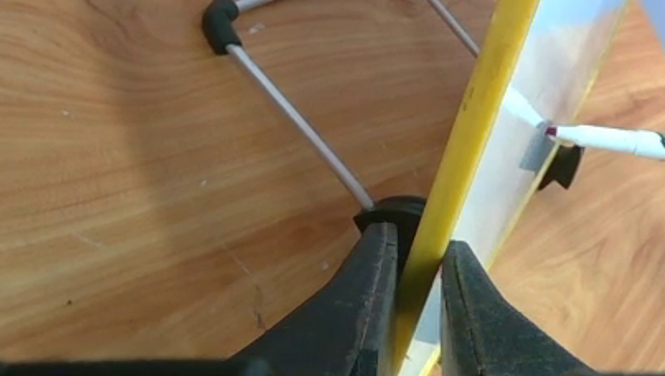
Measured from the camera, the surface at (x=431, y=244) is 13 cm away.
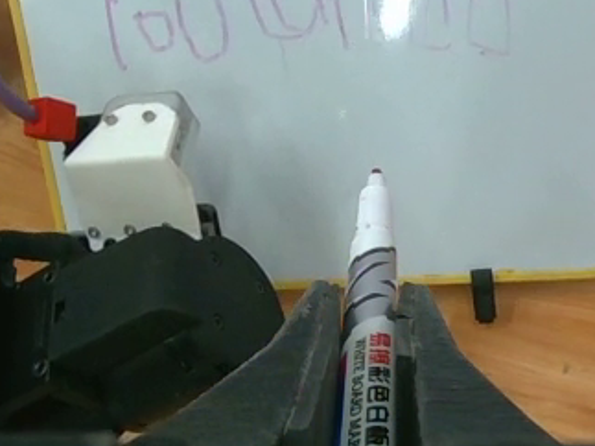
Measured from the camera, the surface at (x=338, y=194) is 47 cm away.
